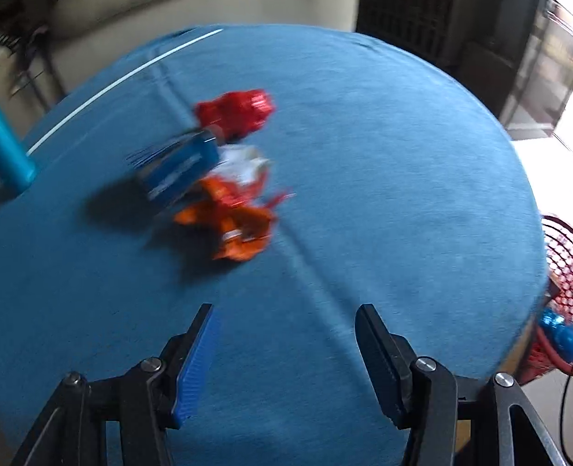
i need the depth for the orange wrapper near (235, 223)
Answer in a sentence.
The camera sees the orange wrapper near (235, 223) at a depth of 8 in.
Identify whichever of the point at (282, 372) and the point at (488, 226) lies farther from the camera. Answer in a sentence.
Of the point at (282, 372) and the point at (488, 226), the one farther from the camera is the point at (488, 226).
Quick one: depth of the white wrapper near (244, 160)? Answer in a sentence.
Looking through the camera, the white wrapper near (244, 160) is about 9 in away.
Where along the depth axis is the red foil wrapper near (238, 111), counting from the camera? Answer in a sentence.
The estimated depth of the red foil wrapper near (238, 111) from the camera is 10 in.
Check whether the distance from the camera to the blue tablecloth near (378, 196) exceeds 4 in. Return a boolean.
True
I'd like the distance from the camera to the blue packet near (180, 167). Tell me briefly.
The blue packet near (180, 167) sits 8 in from the camera.
